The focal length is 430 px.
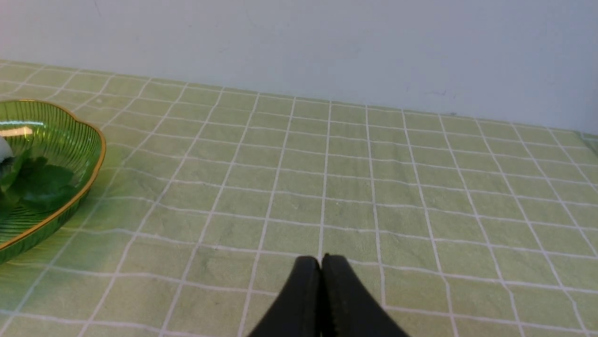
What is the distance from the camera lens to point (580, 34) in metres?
0.46

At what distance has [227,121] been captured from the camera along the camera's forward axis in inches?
18.86

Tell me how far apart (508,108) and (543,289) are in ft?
0.92

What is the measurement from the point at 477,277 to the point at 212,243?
196 mm

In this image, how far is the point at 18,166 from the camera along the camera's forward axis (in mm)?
368

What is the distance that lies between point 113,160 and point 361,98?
0.967ft

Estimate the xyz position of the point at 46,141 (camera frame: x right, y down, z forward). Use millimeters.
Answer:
(-232, -25, 401)

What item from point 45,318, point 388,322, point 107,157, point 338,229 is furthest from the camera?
point 107,157

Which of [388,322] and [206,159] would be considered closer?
[388,322]

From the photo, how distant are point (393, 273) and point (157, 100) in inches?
13.54

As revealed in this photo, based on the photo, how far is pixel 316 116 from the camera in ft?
1.65

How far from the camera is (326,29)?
1.609 feet

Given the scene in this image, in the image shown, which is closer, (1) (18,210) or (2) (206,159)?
(1) (18,210)

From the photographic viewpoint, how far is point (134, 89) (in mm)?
528

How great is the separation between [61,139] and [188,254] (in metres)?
0.19

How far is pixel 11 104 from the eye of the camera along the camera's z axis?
1.326 ft

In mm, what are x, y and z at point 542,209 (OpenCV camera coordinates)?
(220, 37, 386)

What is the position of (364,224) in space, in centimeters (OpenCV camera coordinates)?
(5.4, 4.6, 34.9)

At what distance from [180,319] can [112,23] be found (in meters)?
0.40

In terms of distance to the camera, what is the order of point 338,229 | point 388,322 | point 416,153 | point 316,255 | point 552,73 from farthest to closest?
point 552,73
point 416,153
point 338,229
point 316,255
point 388,322

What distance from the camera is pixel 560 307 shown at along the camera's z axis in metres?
0.29

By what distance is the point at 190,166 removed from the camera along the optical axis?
400mm

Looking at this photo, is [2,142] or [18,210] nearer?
[18,210]
